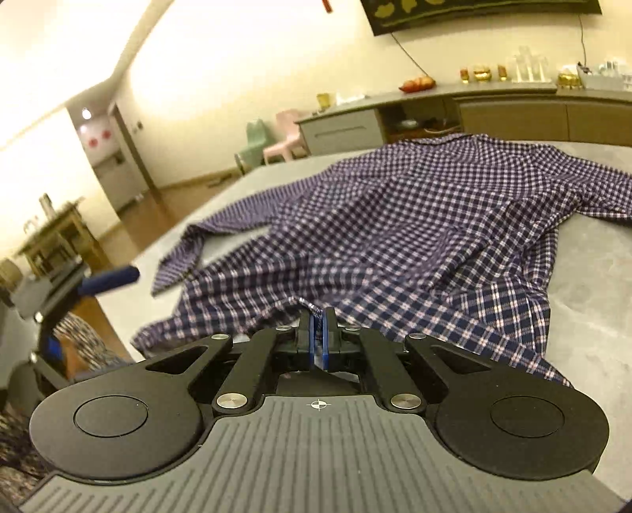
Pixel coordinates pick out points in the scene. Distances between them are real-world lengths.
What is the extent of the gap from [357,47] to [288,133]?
1.04 metres

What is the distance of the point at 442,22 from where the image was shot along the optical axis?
4.053 ft

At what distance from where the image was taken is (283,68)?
2.06 m

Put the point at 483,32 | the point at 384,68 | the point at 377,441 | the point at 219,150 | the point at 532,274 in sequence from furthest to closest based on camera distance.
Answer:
the point at 219,150, the point at 384,68, the point at 483,32, the point at 532,274, the point at 377,441

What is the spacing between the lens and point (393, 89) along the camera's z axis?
1.74m

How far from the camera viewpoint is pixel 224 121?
9.312 feet

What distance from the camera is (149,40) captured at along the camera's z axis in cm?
258.0

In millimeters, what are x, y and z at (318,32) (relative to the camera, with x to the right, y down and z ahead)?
(-28, -1622, 1704)

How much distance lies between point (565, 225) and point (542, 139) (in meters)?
1.25

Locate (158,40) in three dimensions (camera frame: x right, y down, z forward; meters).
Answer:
(-2.024, -2.663, 2.492)

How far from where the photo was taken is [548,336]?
0.615ft

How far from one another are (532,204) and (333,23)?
2.05m

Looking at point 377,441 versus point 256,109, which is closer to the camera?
point 377,441

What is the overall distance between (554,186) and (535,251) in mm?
114

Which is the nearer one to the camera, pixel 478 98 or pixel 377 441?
pixel 377 441

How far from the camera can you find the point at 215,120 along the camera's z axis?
9.563 ft

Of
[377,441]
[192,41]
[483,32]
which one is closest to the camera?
[377,441]

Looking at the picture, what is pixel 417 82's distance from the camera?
1.50m

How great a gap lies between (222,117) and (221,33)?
0.95 m

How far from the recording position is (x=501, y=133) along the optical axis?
3.997 ft

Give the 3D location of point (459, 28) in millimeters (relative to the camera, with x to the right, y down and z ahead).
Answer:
(800, -1332, 1210)

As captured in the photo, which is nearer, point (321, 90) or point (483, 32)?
point (483, 32)

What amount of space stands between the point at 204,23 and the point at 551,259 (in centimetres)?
328.1
